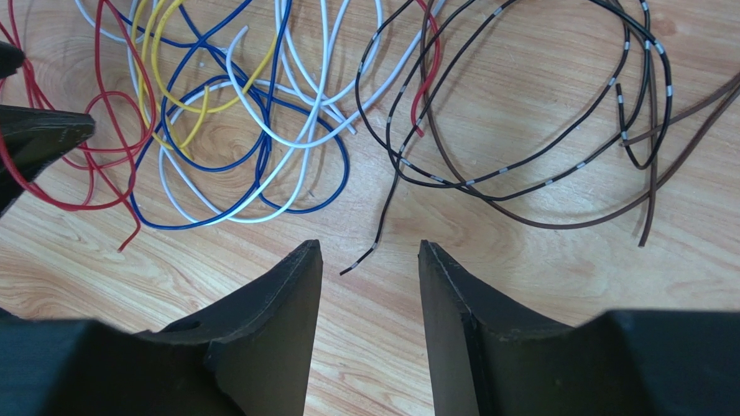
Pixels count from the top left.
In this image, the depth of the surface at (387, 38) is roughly 6.4 inches.
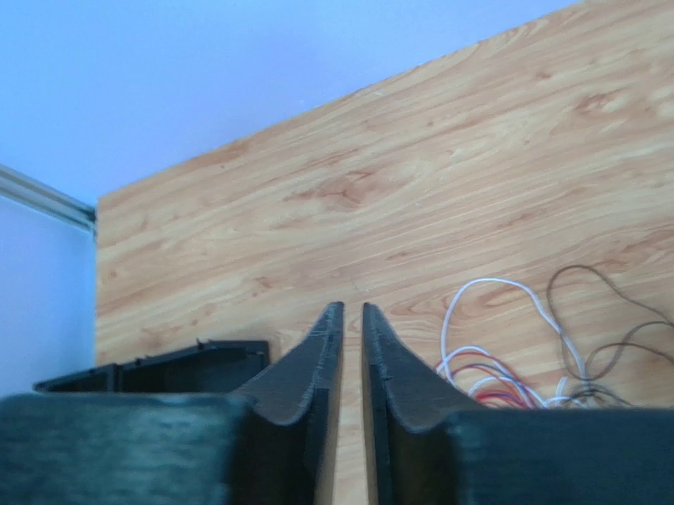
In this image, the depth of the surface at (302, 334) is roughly 22.3 inches.
